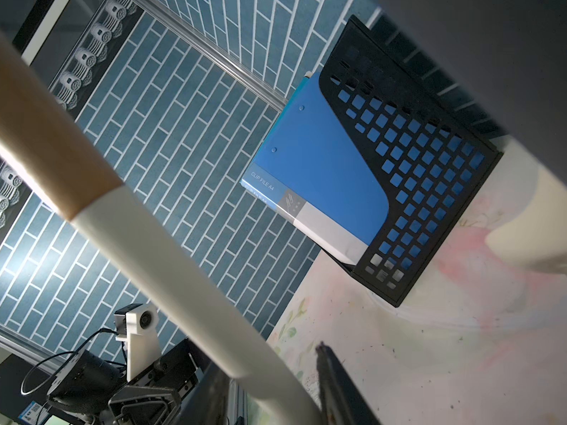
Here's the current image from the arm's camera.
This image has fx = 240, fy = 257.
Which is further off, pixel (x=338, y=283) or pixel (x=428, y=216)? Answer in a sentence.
Measured from the camera, the farther of pixel (x=338, y=283) and pixel (x=428, y=216) is pixel (x=338, y=283).
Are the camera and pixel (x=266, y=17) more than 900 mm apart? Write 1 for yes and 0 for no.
0
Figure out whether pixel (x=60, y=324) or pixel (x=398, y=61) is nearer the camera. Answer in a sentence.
Between pixel (x=398, y=61) and pixel (x=60, y=324), the lens is nearest to pixel (x=398, y=61).
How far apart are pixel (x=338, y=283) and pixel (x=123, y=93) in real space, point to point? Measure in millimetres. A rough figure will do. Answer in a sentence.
A string stretched from pixel (x=338, y=283) to pixel (x=123, y=93) would measure 791 mm.
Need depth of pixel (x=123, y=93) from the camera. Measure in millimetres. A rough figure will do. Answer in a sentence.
Measured from the camera, pixel (x=123, y=93) is 699 mm away.
